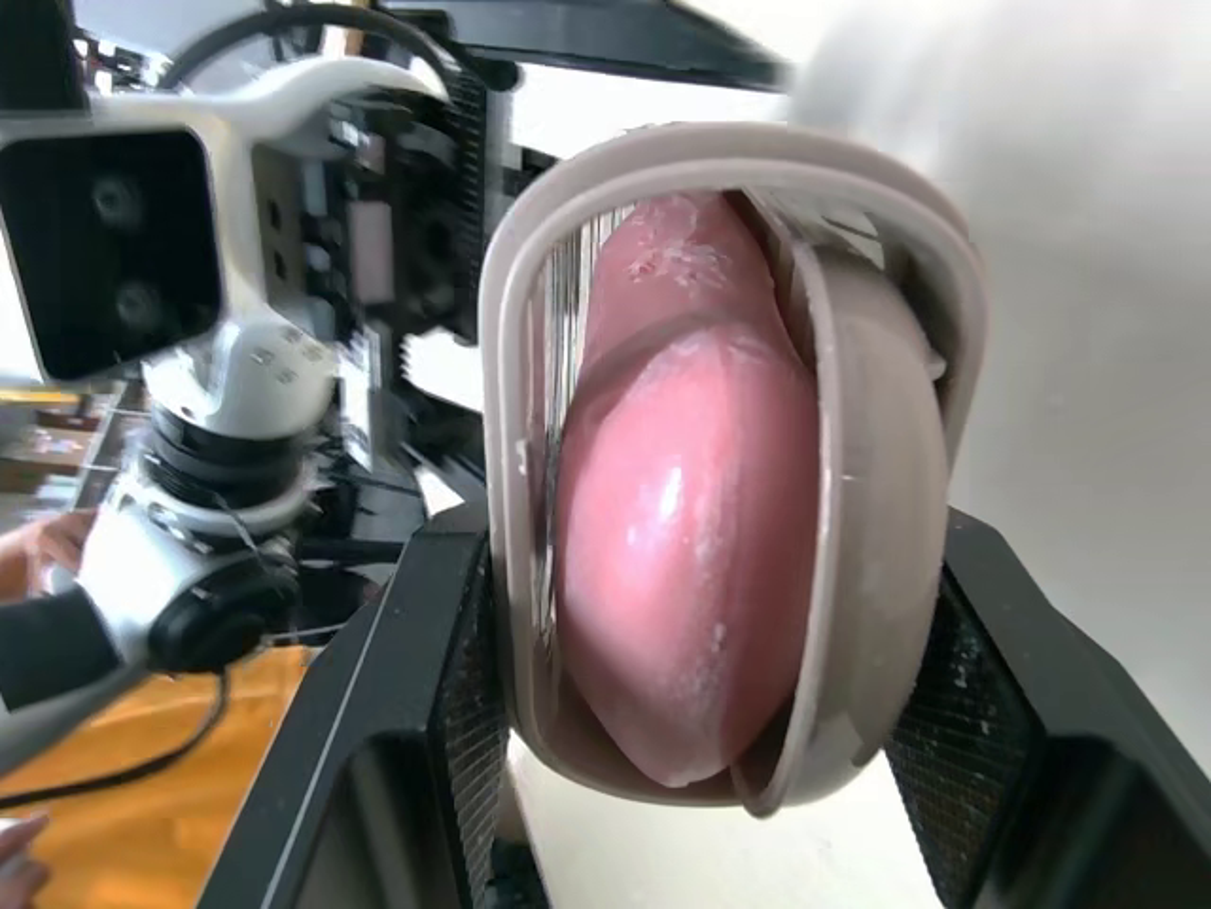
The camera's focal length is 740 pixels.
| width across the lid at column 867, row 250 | 4 cm |
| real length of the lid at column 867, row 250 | 6 cm |
